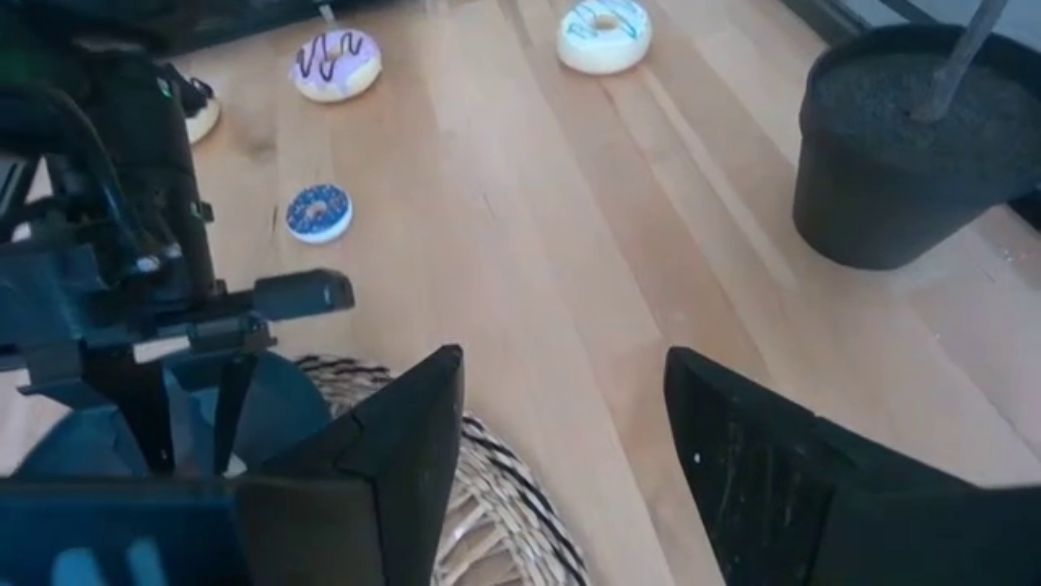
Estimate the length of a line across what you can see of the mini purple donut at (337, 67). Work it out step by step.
Real size ≈ 8.0 cm
Edges: (293, 65), (378, 65)
Size in pixels = 378 − 293 = 85 px
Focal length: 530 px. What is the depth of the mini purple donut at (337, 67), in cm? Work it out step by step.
Depth = focal length × real size / size in pixels = 530 × 8.0 / 85 = 49.9 cm
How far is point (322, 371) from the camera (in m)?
0.331
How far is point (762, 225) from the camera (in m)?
0.355
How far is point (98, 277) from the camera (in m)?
0.189
